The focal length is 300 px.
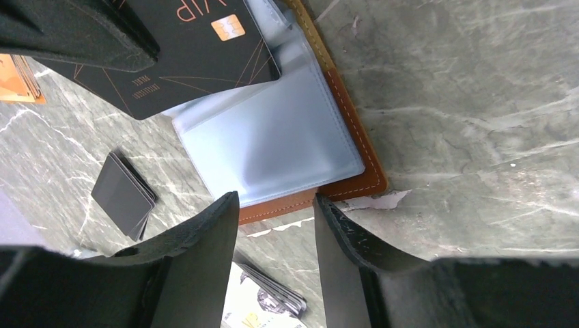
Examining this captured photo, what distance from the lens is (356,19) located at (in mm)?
107

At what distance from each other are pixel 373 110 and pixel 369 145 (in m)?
0.01

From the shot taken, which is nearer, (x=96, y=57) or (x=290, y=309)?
(x=96, y=57)

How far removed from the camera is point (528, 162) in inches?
3.96

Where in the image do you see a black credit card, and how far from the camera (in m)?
(184, 48), 0.120 m

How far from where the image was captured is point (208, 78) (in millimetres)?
131

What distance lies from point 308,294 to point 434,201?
0.11m

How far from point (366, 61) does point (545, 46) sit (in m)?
0.05

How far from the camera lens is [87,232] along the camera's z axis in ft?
1.21

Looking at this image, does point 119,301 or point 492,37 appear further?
point 492,37

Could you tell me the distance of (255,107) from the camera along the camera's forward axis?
13.9 cm

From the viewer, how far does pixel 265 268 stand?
20.8cm

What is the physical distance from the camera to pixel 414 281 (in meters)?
0.04

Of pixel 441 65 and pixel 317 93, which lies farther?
pixel 317 93

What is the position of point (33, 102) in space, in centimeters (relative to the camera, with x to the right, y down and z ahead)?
(-24.0, -5.9, 27.4)

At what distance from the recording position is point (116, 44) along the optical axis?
10.8 centimetres

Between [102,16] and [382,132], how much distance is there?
11.0 centimetres

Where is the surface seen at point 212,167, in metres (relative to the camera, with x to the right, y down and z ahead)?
(-0.043, 0.001, 0.168)
